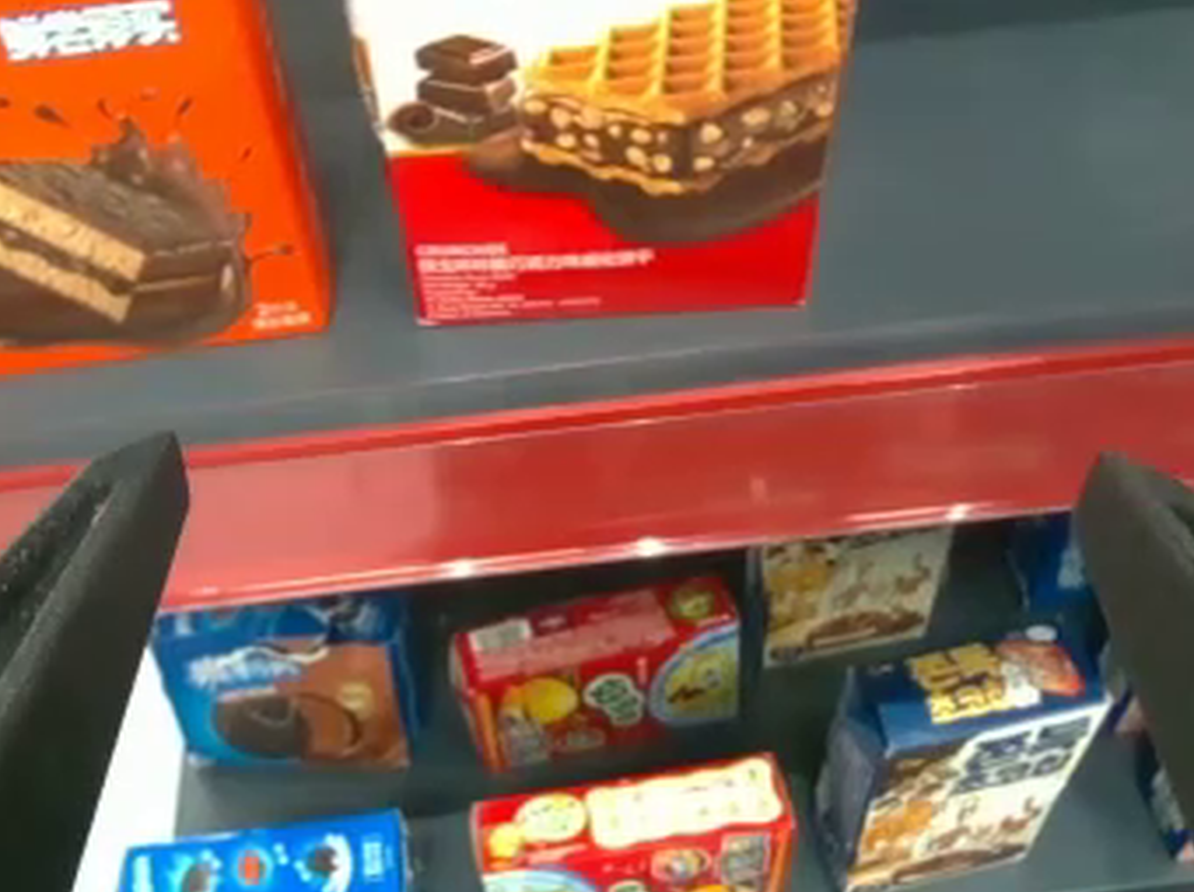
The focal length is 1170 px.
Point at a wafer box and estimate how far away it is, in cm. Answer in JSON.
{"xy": [597, 43], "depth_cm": 21.0}
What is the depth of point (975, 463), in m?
0.260
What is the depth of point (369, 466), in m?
0.245
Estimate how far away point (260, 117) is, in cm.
21.6
